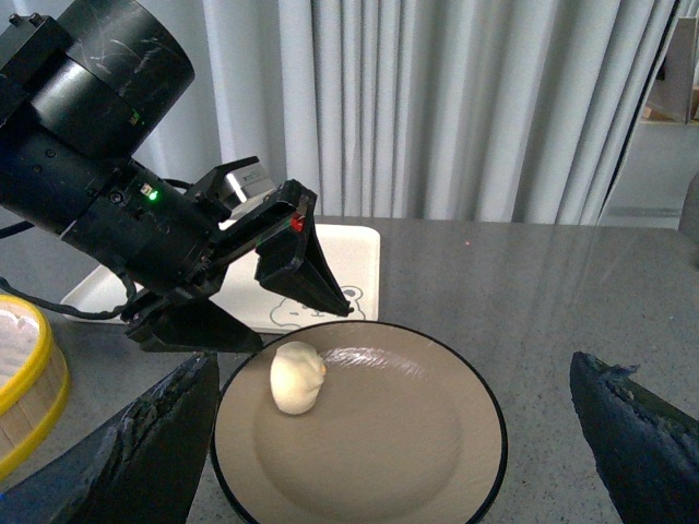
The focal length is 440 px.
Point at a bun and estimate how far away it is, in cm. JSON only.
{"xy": [297, 378], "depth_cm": 35.0}
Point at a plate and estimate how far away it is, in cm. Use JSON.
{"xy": [382, 447], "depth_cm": 34.4}
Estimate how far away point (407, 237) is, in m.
0.700
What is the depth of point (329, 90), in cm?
63.5
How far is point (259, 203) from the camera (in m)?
0.265
